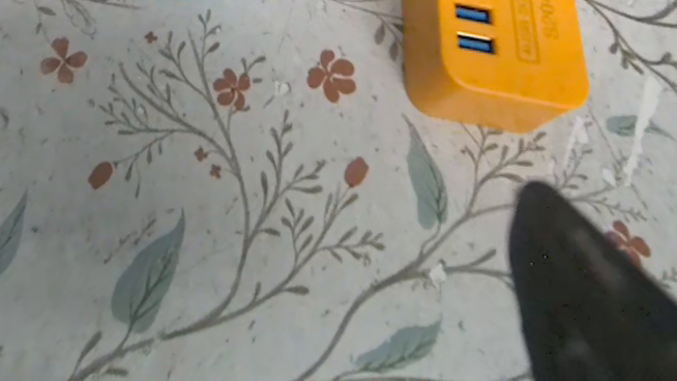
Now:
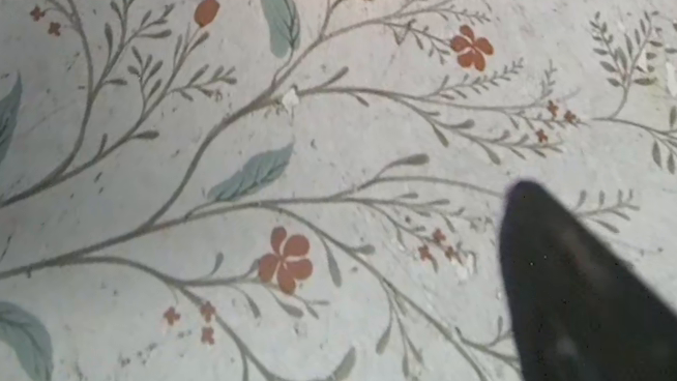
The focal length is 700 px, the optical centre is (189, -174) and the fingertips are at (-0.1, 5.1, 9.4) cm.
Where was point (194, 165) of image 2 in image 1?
[342, 328]
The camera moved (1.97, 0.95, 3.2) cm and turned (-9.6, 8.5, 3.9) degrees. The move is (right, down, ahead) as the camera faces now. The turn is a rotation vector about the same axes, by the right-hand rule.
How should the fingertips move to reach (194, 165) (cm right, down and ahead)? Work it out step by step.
In image 1: (342, 328)
Lens distortion: small
Corrected for the turn = (342, 328) rotated by (9.6, -8.5, -3.9) degrees = (253, 153)
Parallax in x = 253 - 194 = 59 px
Pixels from centre = 253 - 189 = 64 px
Depth = (focal length * move right - pixels from centre * move ahead) / parallax = (700 * 1.97 - 64 * 3.2) / 59 = (1379 - 204.8) / 59 = 1174.2 / 59 = 19.9 cm
Right of the camera: about 0.1 cm
Down from the camera: about 9.1 cm
Offset = (right, down, depth) - fingertips = (0.1, 9.1, 19.9) - (-0.1, 5.1, 9.4) = (0.2, 4.0, 10.5) cm
Between the fingers? no
